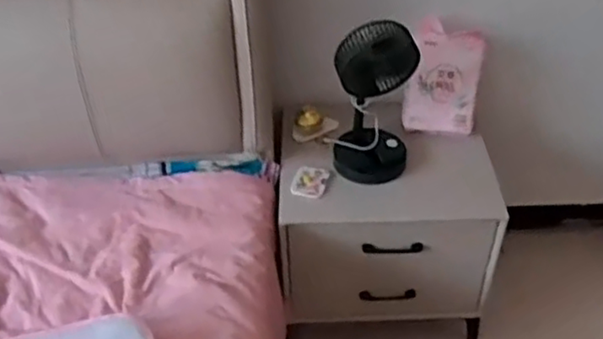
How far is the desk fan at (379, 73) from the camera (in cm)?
132.7
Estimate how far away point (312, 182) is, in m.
1.36
